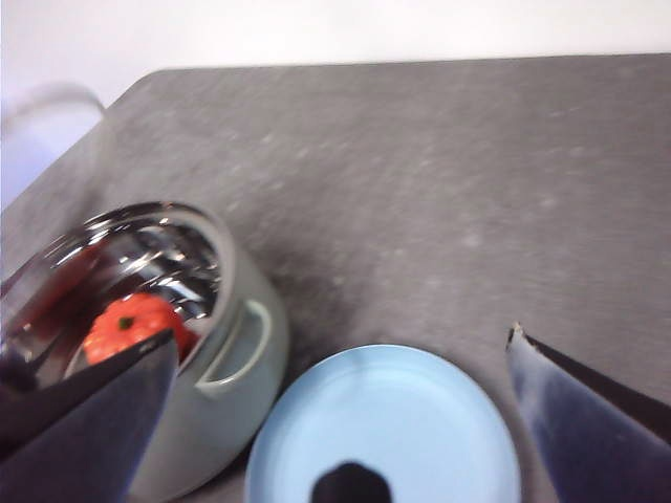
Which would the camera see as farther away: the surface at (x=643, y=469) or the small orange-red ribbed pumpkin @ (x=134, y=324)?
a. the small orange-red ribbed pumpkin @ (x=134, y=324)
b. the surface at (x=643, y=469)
a
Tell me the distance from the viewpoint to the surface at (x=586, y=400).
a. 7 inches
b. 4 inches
b
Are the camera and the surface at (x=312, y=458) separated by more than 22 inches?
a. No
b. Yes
a
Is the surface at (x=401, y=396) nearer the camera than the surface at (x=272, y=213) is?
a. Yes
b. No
a
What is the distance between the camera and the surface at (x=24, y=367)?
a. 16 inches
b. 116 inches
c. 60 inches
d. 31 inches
a
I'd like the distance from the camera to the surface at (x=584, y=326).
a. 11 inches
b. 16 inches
b
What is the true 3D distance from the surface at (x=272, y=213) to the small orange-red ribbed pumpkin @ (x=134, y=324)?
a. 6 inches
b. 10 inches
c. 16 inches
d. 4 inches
b
